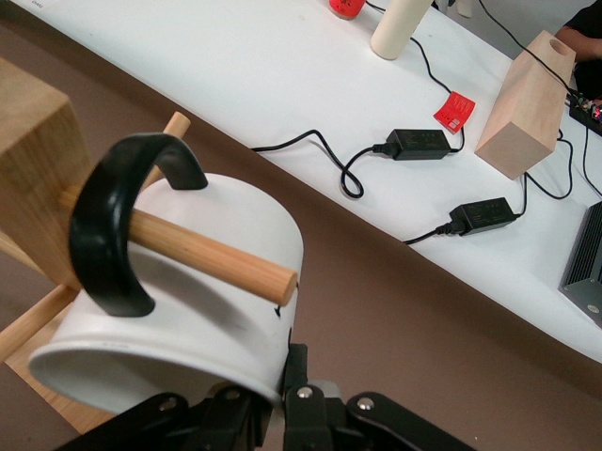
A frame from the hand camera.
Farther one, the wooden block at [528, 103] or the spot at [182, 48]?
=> wooden block at [528, 103]
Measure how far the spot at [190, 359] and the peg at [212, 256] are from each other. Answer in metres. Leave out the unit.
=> 0.040
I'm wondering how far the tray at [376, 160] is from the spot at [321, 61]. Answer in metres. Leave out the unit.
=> Not visible.
